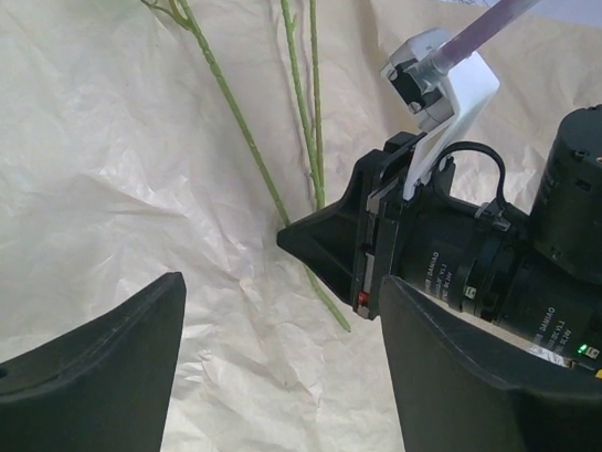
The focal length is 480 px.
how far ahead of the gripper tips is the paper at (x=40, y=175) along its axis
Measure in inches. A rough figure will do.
approx. 4 in
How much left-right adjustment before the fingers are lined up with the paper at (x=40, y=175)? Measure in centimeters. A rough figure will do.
13 cm left
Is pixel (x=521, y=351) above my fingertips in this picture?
no
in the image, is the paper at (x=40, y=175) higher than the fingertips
yes
